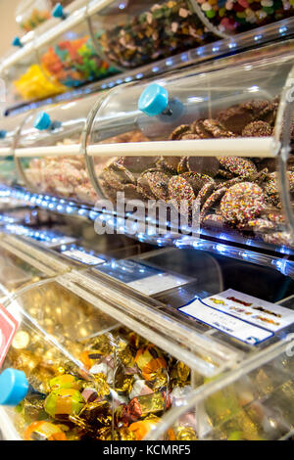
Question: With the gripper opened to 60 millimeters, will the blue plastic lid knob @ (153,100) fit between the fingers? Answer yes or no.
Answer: Yes.

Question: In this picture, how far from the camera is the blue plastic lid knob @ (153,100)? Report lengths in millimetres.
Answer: 562

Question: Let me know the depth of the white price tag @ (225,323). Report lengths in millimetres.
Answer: 544

